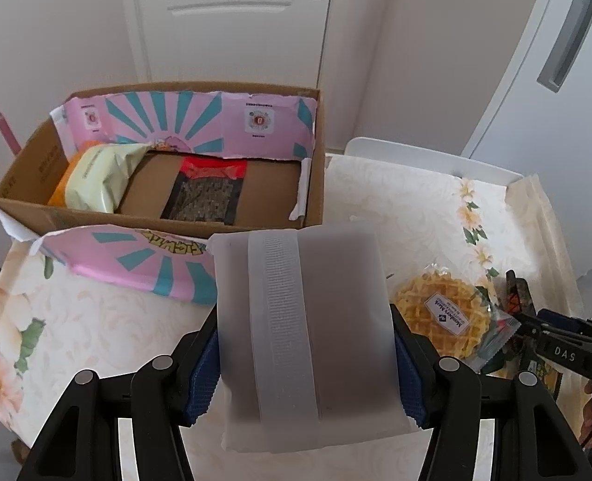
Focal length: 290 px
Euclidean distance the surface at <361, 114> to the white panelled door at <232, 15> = 26.8in
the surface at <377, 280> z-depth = 4.1in
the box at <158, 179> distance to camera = 11.3in
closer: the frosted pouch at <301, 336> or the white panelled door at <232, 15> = The frosted pouch
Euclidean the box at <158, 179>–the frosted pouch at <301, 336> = 10.4in
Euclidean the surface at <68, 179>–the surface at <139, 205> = 3.4in
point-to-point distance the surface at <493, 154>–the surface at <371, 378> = 16.5in
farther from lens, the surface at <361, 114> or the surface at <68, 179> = The surface at <361, 114>
